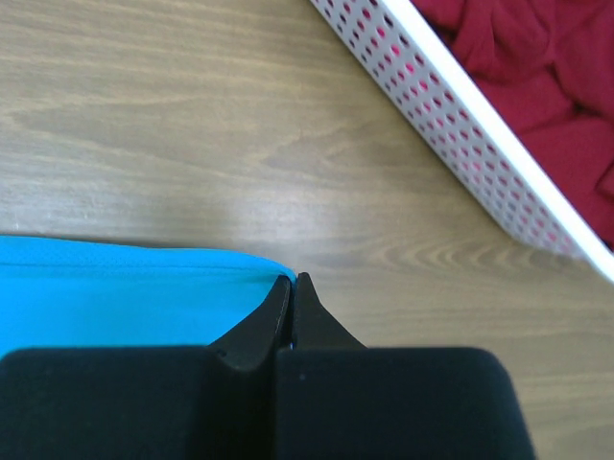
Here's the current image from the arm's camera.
distance camera the spot near (x=125, y=292)
(in cm) Round it.
21 centimetres
what depth is the spot at pixel (x=264, y=121) at
(in cm) Round it.
23 centimetres
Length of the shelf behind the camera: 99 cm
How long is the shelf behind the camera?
The shelf behind the camera is 99 cm long.
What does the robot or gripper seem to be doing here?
It seems to be gripping the edge of a bright blue piece of fabric, perhaps to fold or move it.
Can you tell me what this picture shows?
A dark gripper is at the edge of a bright blue cloth on a wood-grain surface, with a white perforated basket holding dark red fabric at the upper right.
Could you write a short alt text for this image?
Black gripper at the edge of a blue cloth on a wooden surface, beside a white basket of red fabric.
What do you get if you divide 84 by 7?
It's 12.
